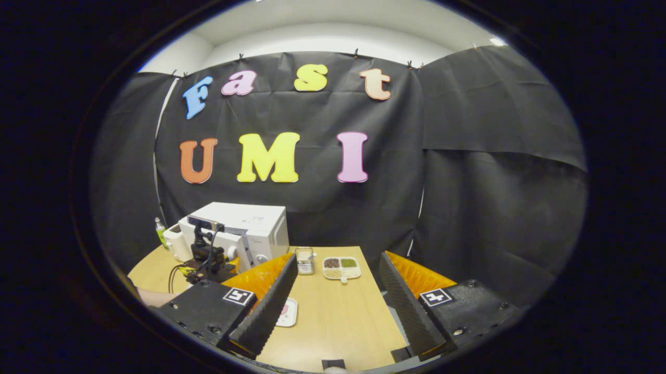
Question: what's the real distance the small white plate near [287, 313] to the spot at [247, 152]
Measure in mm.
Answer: ~903 millimeters

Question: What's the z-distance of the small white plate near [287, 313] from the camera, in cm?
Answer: ~37.0 centimeters

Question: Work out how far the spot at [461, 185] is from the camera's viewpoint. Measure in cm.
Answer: ~63.9 centimeters

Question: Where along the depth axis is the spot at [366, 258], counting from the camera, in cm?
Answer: ~100.6 centimeters

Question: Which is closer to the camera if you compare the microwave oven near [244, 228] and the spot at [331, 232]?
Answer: The microwave oven near [244, 228]

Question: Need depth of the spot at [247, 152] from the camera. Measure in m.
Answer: ~0.838 meters

